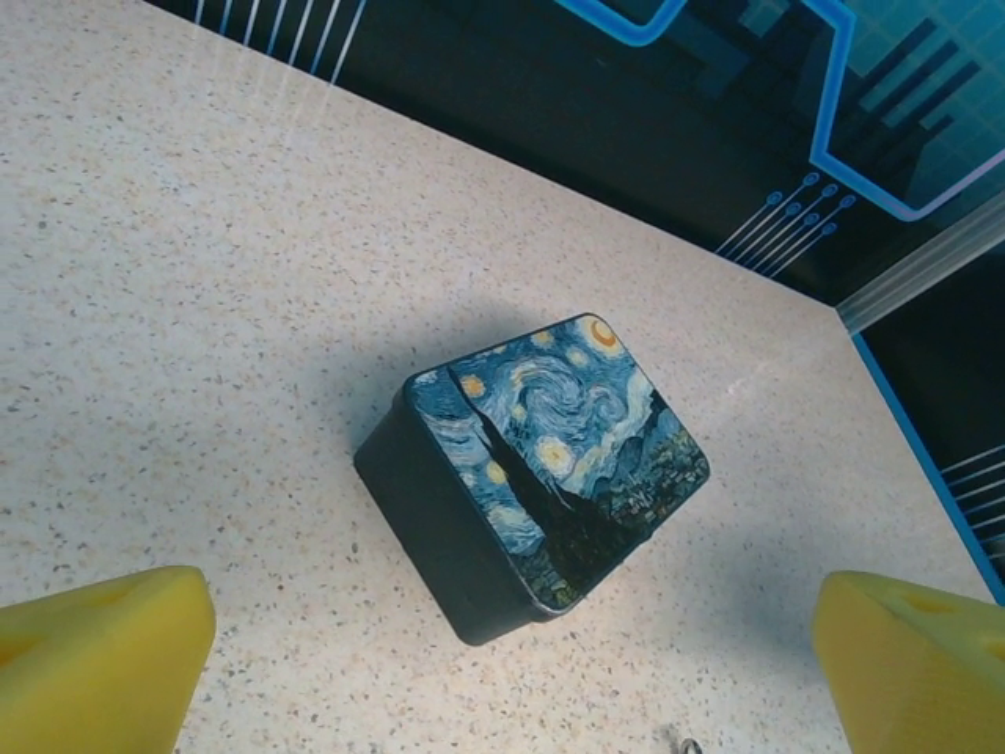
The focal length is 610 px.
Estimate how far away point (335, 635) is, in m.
0.282
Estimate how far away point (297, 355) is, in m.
0.354
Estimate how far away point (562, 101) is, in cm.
59.1
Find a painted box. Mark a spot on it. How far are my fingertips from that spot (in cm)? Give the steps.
Where the fingertips would meet: pixel (510, 600), depth ≈ 9.3 cm
Painted box: pixel (525, 462), depth ≈ 30.0 cm
Forward = object depth - fingertip depth = 30.0 - 9.3 = 20.7 cm
Right of the fingertips ≈ 1.0 cm
Down from the fingertips ≈ 0.8 cm
Total distance = √(forward² + right² + down²) = √(20.7² + 1.0² + 0.8²) = 20.7 cm
